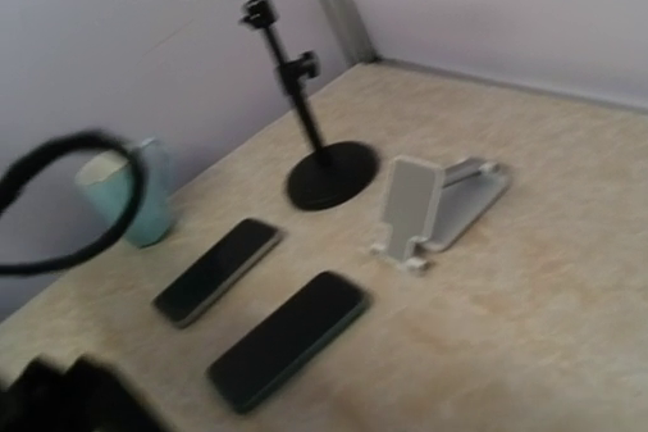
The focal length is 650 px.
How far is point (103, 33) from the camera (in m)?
0.81
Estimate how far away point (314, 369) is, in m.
0.51
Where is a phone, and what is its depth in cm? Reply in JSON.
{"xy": [319, 312], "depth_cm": 55.6}
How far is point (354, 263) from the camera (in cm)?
61.0
